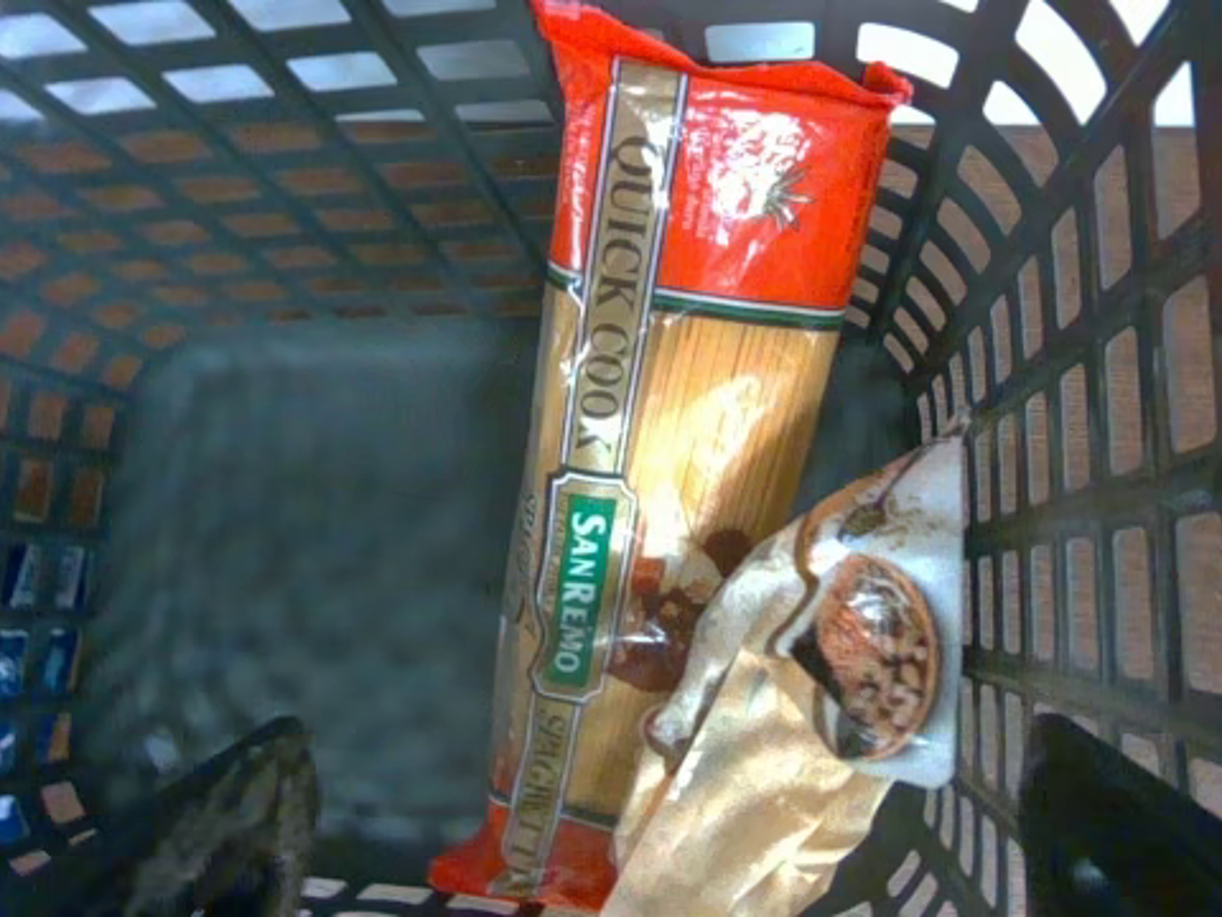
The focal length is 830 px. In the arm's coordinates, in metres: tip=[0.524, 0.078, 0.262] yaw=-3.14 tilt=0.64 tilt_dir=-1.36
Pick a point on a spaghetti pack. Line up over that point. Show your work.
Spaghetti pack: at (660, 436)
Spot straight below the gripper: (746, 684)
Gap right in the picture: about -0.021 m
Gap up in the picture: about 0.062 m
Picture right, in the arm's axes = (cos(yaw), sin(yaw)) = (cos(-3.14), sin(-3.14)) = (-1.000, -0.002)
Picture up, in the arm's axes = (-sin(yaw), cos(yaw)) = (0.002, -1.000)
Move = gap right * picture right + gap up * picture up = -0.021 * (-1.000, -0.002) + 0.062 * (0.002, -1.000) = (0.021, -0.062) m
Goal = tip + move = (0.524, 0.078) + (0.021, -0.062) = (0.545, 0.016) m
Length of the move = sqrt(0.021^2 + (-0.062)^2) = 0.065 m
Already lined up (within 0.02 m)? 0.065 >= 0.02, so no
